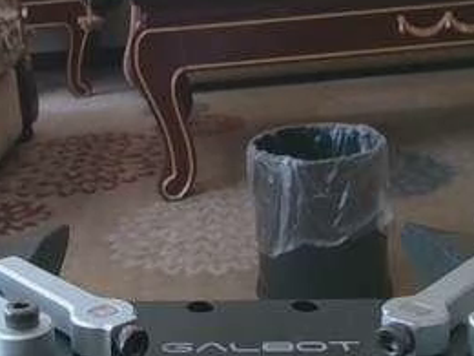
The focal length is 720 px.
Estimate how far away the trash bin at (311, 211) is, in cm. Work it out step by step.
Real size ≈ 20.8 cm
Edges: (255, 213), (390, 209)
Size in the image = √((390 - 255)² + (213 - 209)²) = 135 px
Distance from the camera = focal length · real size / size in the image = 720 · 20.8 / 135 = 110.9 cm
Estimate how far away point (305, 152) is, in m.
1.280
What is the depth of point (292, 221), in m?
1.092
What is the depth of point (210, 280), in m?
1.286
